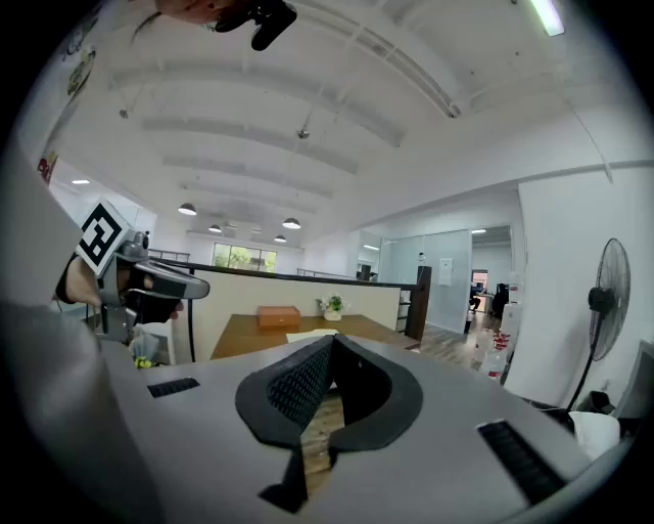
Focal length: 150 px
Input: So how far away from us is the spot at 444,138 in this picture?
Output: The spot at 444,138 sits about 1.60 m away.
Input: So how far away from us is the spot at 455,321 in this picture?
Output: The spot at 455,321 sits about 2.82 m away.
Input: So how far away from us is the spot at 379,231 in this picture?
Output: The spot at 379,231 sits about 4.59 m away.
